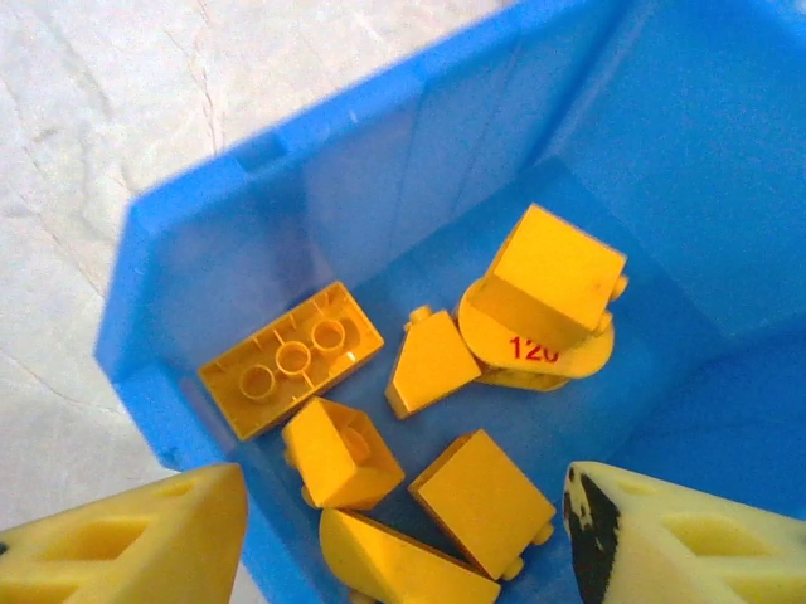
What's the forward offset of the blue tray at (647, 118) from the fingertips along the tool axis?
146 millimetres.
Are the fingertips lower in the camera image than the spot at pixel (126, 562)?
No.
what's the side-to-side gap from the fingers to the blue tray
Estimate: 100 millimetres to the right.
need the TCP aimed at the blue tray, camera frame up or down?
Nudge it up.
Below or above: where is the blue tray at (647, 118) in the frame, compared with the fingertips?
In the frame, the blue tray at (647, 118) is above the fingertips.
